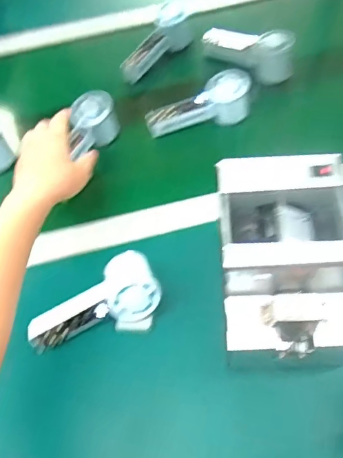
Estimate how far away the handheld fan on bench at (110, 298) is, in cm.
52.4
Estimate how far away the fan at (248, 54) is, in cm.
74.8
